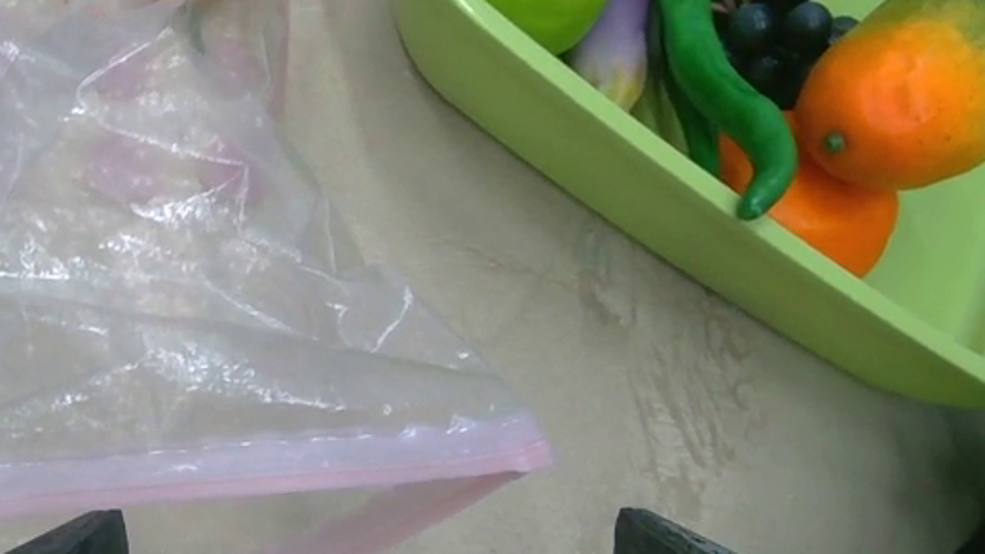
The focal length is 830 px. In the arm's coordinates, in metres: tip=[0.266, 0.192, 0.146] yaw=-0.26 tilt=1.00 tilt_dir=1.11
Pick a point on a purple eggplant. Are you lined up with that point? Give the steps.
Purple eggplant: pixel (610, 54)
Spot straight below the gripper: (247, 520)
Offset right in the image ≈ 0.130 m
Offset up in the image ≈ 0.176 m
Image right, in the arm's axes = (cos(yaw), sin(yaw)) = (cos(-0.26), sin(-0.26)) = (0.966, -0.257)
Image up, in the arm's axes = (-sin(yaw), cos(yaw)) = (0.257, 0.966)
Move = offset right × image right + offset up × image up = 0.130 × (0.966, -0.257) + 0.176 × (0.257, 0.966) = (0.171, 0.137) m
Goal = tip + move = (0.266, 0.192) + (0.171, 0.137) = (0.437, 0.329) m
Distance to move = √(0.171² + 0.137²) = 0.219 m
Lined up (within 0.02 m)? 0.219 ≥ 0.02, so no
